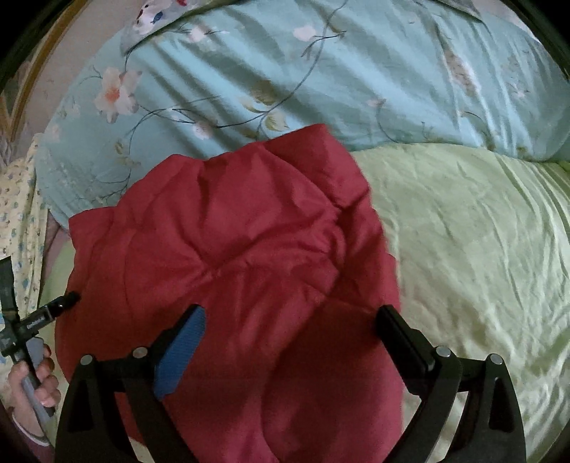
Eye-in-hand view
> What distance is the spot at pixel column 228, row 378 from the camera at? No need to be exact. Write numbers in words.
Ten centimetres
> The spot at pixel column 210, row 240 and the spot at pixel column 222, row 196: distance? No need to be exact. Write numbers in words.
Four centimetres
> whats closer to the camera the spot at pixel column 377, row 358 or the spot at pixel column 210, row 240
The spot at pixel column 377, row 358
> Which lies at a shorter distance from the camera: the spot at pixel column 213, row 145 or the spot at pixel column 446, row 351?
The spot at pixel column 446, row 351
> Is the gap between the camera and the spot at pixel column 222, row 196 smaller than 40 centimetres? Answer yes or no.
Yes
